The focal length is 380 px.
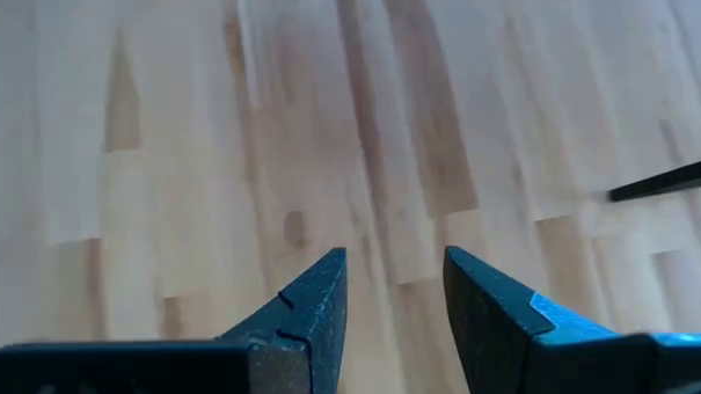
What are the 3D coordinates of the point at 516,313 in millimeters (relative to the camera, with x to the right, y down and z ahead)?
(30, 21, 67)

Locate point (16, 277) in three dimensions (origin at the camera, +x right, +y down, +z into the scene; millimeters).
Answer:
(-263, 63, 302)

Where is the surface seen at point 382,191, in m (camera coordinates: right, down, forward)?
(0.027, -0.004, 0.314)

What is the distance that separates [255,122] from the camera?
32.5cm

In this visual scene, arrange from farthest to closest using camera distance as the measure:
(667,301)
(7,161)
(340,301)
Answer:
(7,161) > (667,301) > (340,301)

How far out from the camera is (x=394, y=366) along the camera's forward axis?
290 mm

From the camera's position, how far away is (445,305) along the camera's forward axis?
11.73 inches

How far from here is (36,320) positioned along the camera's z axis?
0.971 feet

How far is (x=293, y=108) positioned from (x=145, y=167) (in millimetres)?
133

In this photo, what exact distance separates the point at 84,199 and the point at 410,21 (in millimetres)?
320

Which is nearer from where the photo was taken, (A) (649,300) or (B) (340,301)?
(B) (340,301)

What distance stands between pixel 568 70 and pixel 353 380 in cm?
32.6

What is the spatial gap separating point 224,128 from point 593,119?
1.061 feet

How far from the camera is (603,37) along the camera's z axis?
339mm

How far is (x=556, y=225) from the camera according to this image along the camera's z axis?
0.309m

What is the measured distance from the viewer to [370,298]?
29.9 centimetres

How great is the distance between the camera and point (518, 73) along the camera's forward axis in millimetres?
333

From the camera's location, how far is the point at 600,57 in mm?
336

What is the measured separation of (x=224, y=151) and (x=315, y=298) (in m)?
0.273

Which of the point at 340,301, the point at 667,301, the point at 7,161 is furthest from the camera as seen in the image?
the point at 7,161

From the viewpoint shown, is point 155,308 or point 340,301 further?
point 155,308

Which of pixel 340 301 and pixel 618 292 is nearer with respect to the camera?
pixel 340 301

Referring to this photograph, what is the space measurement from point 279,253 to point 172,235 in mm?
89
